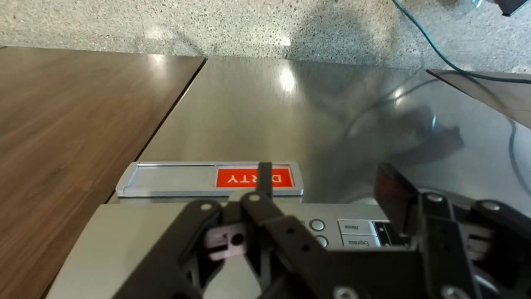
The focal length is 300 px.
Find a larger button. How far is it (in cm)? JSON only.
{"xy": [351, 226], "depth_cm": 24.7}
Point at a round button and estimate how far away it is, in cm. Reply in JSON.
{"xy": [316, 223], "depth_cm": 24.8}
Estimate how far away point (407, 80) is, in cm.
73.8
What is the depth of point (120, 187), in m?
0.281
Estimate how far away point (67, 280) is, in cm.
20.7
